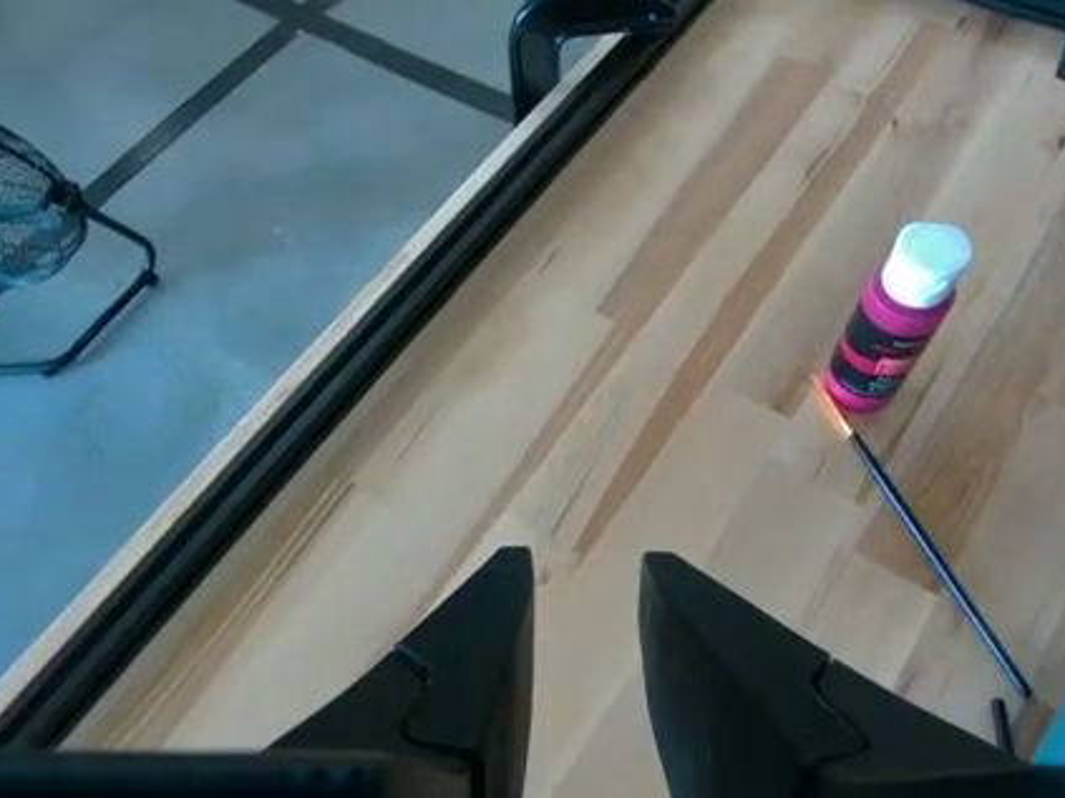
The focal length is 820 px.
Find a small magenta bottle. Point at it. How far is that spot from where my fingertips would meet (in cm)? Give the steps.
Where the fingertips would meet: at (591, 602), depth ~ 11.0 cm
Small magenta bottle: at (910, 290), depth ~ 31.2 cm
Ahead = object depth - fingertip depth = 31.2 - 11.0 = 20.2 cm
Right of the fingertips ~ 14.1 cm
Down from the fingertips ~ -8.4 cm
Distance = sqrt(ahead**2 + right**2 + down**2) = sqrt(20.2**2 + 14.1**2 + (-8.4)**2) = 26.0 cm
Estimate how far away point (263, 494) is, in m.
0.383
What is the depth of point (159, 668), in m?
0.356
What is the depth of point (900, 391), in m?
0.389
